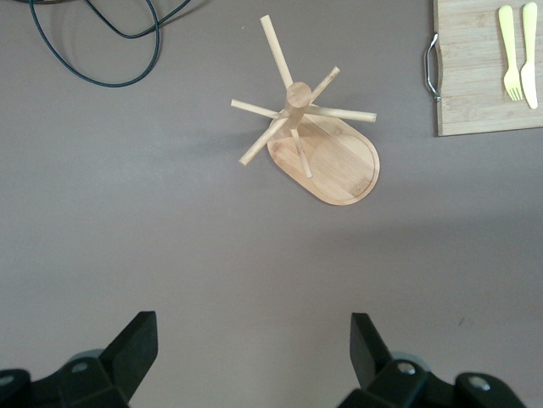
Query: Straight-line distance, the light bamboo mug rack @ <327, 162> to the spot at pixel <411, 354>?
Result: 41.3 centimeters
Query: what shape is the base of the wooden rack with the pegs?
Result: it's a flat, elongated rounded shape, a bit like an oval.
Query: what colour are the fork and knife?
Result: pale yellow
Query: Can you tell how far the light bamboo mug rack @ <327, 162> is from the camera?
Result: 59.5 centimeters
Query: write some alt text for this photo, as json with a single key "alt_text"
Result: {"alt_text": "overhead view of a grey surface with a wooden peg rack, a board holding a fork and knife, a dark cable, and two black gripper fingers at the bottom"}
